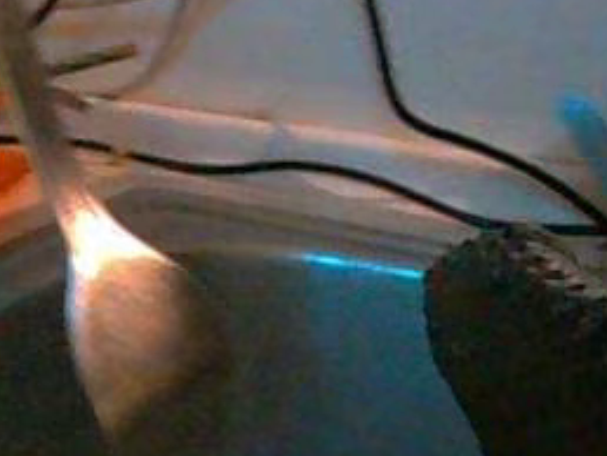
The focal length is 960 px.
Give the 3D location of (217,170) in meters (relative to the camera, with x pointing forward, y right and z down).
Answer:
(0.551, -0.052, -0.034)

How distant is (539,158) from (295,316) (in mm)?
156

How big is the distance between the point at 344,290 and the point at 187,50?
0.617 feet

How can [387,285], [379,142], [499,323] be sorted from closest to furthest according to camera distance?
[499,323], [387,285], [379,142]

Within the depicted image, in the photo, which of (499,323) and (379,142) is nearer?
(499,323)

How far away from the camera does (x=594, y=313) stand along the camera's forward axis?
0.275 ft

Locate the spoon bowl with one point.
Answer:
(128,325)

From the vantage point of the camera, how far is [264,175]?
547 mm

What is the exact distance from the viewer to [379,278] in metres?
0.452

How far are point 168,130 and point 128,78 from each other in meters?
0.042

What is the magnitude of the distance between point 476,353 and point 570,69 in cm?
42.1

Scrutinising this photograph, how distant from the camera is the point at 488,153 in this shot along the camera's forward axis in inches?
18.69

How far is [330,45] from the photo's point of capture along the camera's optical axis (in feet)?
1.736

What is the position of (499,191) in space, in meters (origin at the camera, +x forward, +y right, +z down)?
(0.508, 0.098, -0.019)

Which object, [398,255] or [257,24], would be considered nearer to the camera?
[398,255]

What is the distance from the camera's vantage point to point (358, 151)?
20.98 inches

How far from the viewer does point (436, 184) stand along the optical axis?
51.9 cm

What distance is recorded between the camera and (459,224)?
1.666 ft
